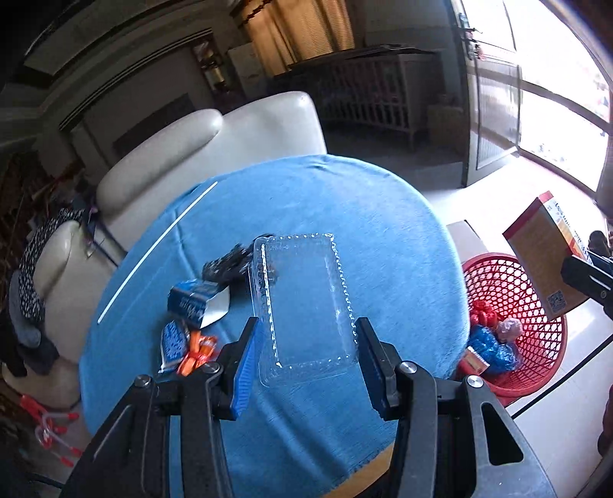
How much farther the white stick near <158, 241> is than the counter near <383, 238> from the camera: 0.236 m.
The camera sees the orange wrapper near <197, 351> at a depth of 0.280 m.
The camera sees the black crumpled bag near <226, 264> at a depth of 0.317 m.
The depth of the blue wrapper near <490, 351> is 0.272 m.
